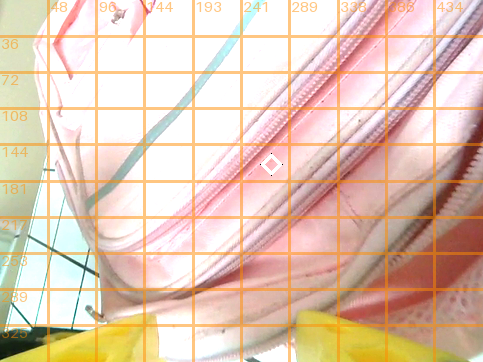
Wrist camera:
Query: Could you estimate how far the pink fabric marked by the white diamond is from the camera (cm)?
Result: 15.1
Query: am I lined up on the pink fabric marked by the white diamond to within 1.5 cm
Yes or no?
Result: no
